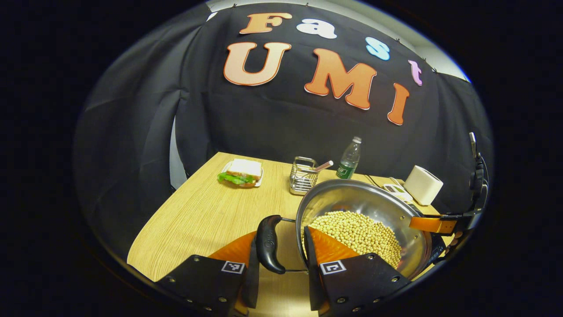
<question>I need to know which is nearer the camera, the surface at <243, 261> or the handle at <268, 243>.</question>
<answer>Pretty sure it's the surface at <243, 261>.</answer>
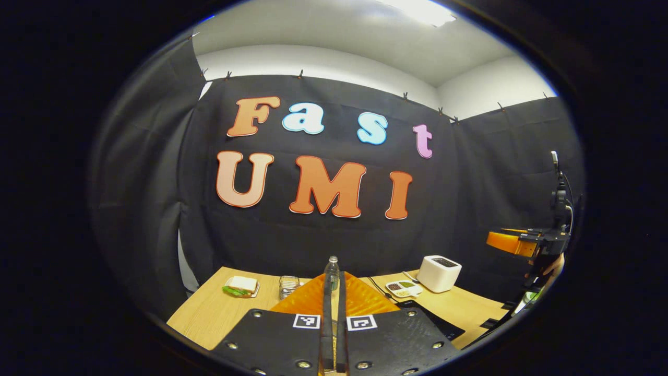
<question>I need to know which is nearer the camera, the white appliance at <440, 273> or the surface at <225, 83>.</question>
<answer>Pretty sure it's the white appliance at <440, 273>.</answer>
